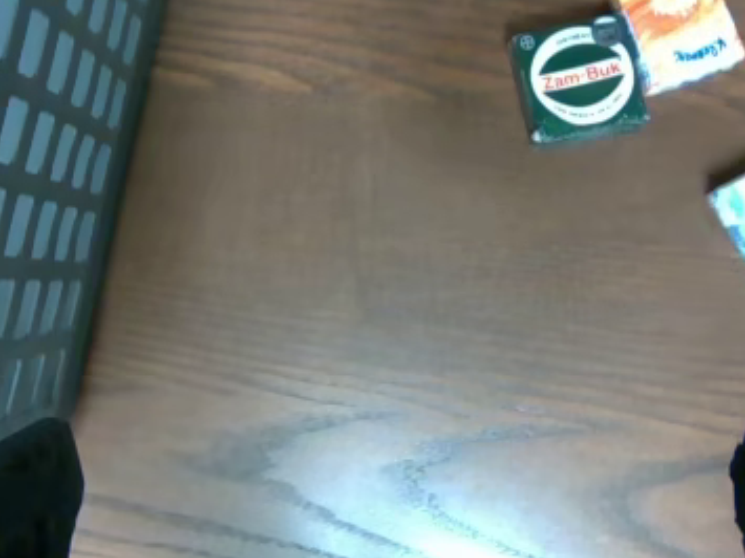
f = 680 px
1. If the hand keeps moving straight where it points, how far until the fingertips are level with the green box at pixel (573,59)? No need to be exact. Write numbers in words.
Thirty centimetres
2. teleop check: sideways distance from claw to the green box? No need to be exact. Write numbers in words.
Nine centimetres right
